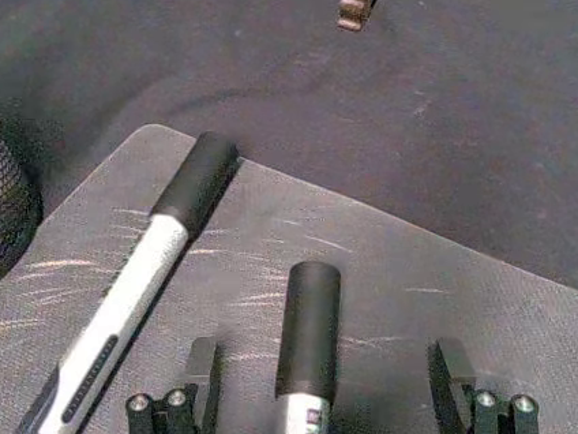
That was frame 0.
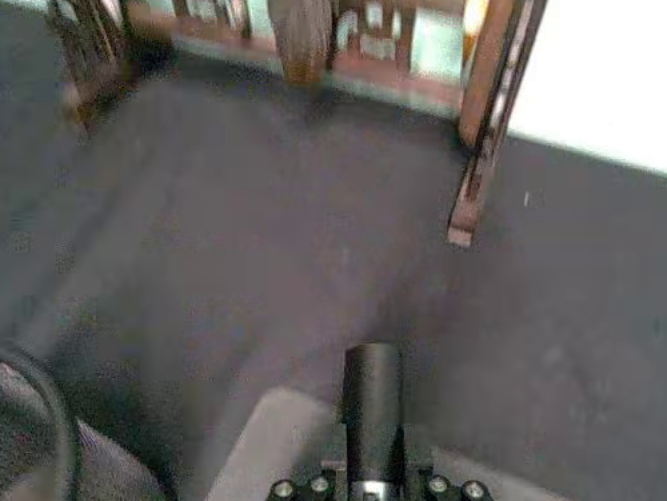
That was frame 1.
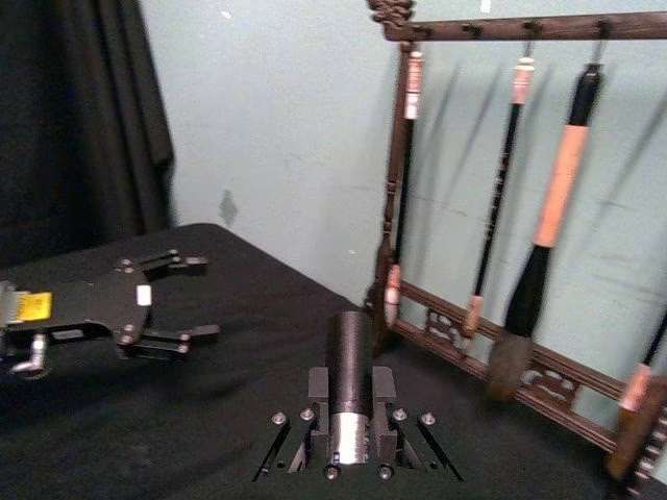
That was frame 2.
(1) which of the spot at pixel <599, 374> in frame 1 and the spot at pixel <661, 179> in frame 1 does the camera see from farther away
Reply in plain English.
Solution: Between the spot at pixel <599, 374> in frame 1 and the spot at pixel <661, 179> in frame 1, the greater distance from the camera belongs to the spot at pixel <661, 179> in frame 1.
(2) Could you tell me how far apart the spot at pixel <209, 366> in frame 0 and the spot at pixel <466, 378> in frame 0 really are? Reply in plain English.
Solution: The spot at pixel <466, 378> in frame 0 lies at a distance from the spot at pixel <209, 366> in frame 0 of about 2.8 in.
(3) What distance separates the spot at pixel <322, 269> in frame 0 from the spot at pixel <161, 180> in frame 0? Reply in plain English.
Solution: The real-world distance between the spot at pixel <322, 269> in frame 0 and the spot at pixel <161, 180> in frame 0 is approximately 3.4 in.
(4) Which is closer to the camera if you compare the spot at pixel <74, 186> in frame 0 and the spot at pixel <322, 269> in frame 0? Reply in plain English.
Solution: Comparing the spot at pixel <74, 186> in frame 0 with the spot at pixel <322, 269> in frame 0, the nearer to the camera is the spot at pixel <322, 269> in frame 0.
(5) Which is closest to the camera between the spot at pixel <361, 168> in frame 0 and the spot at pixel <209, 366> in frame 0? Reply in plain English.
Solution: Between the spot at pixel <361, 168> in frame 0 and the spot at pixel <209, 366> in frame 0, the one that comes first in depth is the spot at pixel <209, 366> in frame 0.
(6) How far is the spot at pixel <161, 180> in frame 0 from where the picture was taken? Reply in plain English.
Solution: Measured from the camera, the spot at pixel <161, 180> in frame 0 is 9.3 in away.
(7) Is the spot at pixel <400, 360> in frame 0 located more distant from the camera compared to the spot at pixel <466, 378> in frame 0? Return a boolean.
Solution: True
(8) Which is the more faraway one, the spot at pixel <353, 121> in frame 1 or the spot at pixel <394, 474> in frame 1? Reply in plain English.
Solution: Measured from the camera, the farther of the spot at pixel <353, 121> in frame 1 and the spot at pixel <394, 474> in frame 1 is the spot at pixel <353, 121> in frame 1.
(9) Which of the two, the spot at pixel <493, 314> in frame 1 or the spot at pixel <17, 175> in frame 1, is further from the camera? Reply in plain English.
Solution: From the camera's viewpoint, the farther of the spot at pixel <493, 314> in frame 1 and the spot at pixel <17, 175> in frame 1 is the spot at pixel <17, 175> in frame 1.
